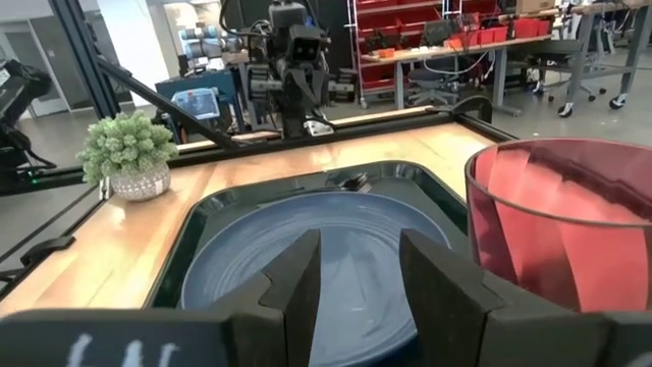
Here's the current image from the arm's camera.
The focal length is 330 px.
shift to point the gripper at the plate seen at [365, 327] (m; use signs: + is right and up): (+0.017, -0.131)
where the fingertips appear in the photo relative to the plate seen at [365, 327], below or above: above
